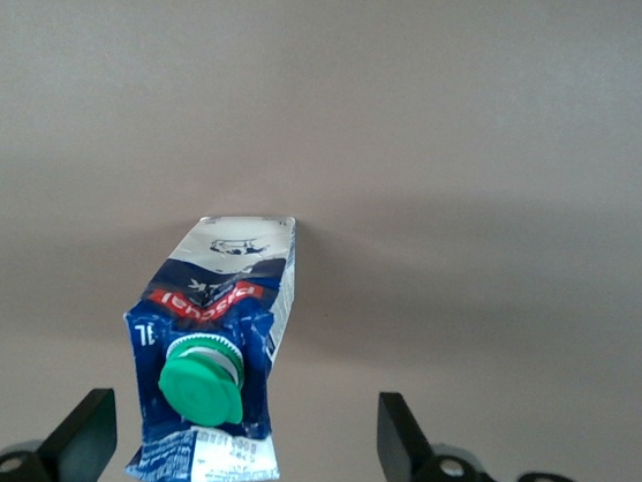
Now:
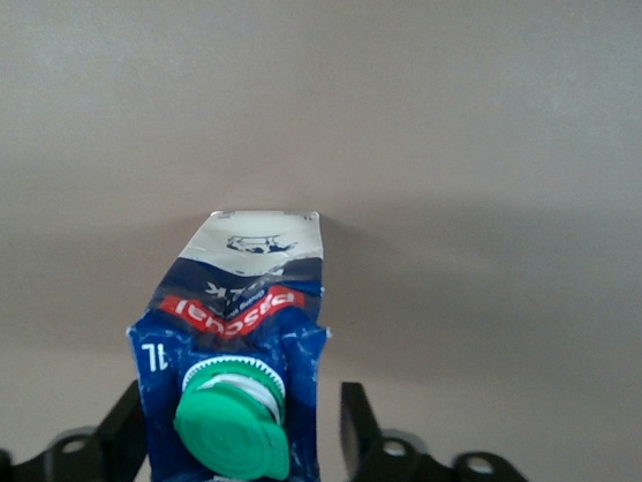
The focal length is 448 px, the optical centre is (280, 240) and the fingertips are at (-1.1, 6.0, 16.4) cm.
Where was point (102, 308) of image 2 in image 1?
[101, 300]
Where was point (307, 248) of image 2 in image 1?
[276, 250]
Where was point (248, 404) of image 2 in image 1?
[213, 368]
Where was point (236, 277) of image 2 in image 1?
[215, 274]
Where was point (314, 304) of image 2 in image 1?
[270, 296]
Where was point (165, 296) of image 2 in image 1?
[154, 290]
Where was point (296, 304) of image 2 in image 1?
[254, 295]
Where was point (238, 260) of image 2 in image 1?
[218, 260]
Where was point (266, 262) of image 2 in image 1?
[242, 262]
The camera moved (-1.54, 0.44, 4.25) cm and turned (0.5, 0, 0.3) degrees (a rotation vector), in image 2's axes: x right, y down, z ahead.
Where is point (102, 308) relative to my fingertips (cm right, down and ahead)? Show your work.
Match in image 1: (101, 300)
Lens distortion: small
With the camera's turn undone = (101, 300) rotated by (-0.5, 0, -0.3) degrees = (101, 305)
Parallax in y = 305 - 308 = -3 px, too small to triangulate
Depth by eye: about 33.2 cm
Right of the camera = (x - centre x) * depth / focal length = (102 - 280) * 33.2 / 448 = -13.2 cm
Down from the camera = (y - centre y) * depth / focal length = (308 - 240) * 33.2 / 448 = 5.0 cm
From the fingertips = (right, down, depth) - fingertips = (-13.2, 5.0, 33.2) - (-1.1, 6.0, 16.4) = (-12.1, -1.0, 16.8) cm
Would the fingertips close on that exact spot? no
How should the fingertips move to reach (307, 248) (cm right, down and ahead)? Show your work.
Match in image 1: (276, 250)
Lens distortion: small
With the camera's turn undone = (276, 250) rotated by (-0.5, 0, -0.3) degrees = (276, 254)
Parallax in x = 276 - 307 = -31 px
Pixels from centre = 276 - 280 = -4 px
Depth = (focal length * move right - pixels from centre * move ahead) / parallax = (448 * (-1.54) - (-4) * 4.25) / (-31) = (-689.92 - (-17)) / (-31) = -672.92 / (-31) = 21.7 cm
Right of the camera = (x - centre x) * depth / focal length = (307 - 280) * 21.7 / 448 = 1.3 cm
Down from the camera = (y - centre y) * depth / focal length = (248 - 240) * 21.7 / 448 = 0.4 cm
From the fingertips = (right, down, depth) - fingertips = (1.3, 0.4, 21.7) - (-1.1, 6.0, 16.4) = (2.4, -5.6, 5.3) cm
Would the fingertips close on that exact spot? no
